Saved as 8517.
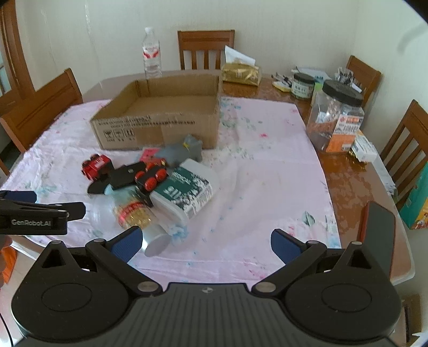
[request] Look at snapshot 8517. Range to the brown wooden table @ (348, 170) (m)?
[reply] 0.336 meters
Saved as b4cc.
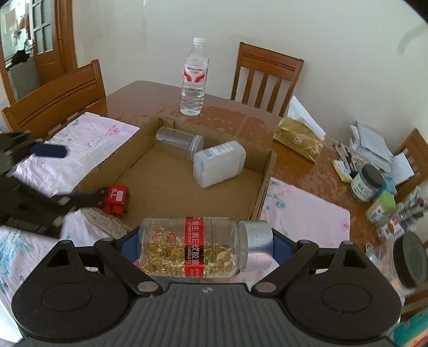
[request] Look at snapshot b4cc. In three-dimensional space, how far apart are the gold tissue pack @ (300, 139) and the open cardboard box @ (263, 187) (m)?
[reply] 0.234 meters
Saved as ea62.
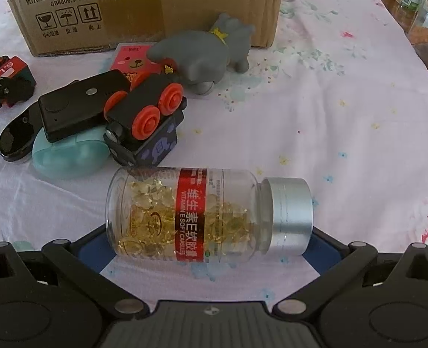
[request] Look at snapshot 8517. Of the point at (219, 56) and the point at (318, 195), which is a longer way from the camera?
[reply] the point at (219, 56)
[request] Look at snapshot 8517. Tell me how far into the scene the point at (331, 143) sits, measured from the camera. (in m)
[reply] 0.341 meters
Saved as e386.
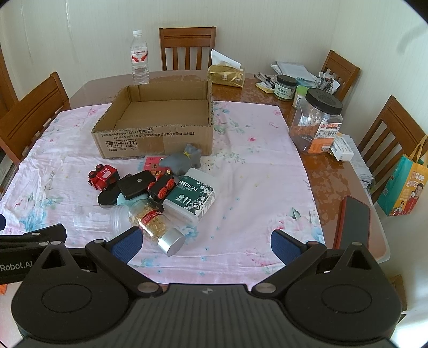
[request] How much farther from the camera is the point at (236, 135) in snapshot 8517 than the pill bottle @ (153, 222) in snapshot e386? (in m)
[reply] 0.135 meters
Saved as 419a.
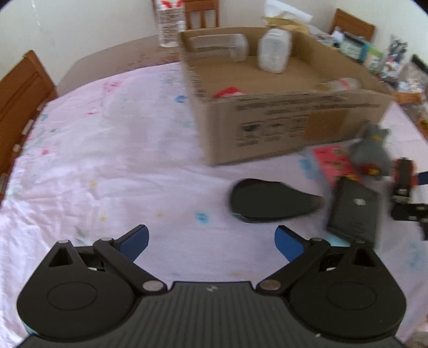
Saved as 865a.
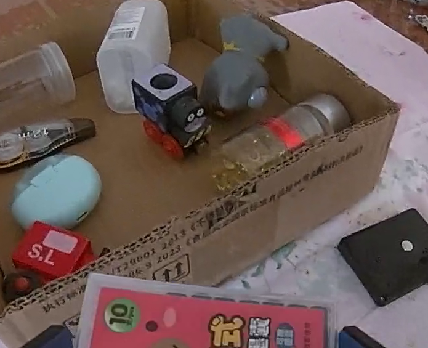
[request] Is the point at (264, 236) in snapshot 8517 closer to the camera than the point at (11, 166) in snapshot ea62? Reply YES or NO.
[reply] NO
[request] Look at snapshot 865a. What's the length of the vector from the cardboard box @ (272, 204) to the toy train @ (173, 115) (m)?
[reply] 0.092 meters
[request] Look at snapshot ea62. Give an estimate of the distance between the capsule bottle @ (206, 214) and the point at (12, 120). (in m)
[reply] 0.181 meters
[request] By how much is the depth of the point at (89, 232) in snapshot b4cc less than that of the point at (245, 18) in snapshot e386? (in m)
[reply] 0.724 meters
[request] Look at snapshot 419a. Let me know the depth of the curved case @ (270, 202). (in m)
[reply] 0.161 meters
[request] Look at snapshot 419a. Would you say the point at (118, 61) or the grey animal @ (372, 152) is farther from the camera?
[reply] the point at (118, 61)
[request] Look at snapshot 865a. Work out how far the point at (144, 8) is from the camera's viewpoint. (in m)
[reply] 0.349 meters
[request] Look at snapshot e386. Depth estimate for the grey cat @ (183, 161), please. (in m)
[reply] 0.357 meters
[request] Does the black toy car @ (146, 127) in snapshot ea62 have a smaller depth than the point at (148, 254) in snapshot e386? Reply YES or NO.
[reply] YES
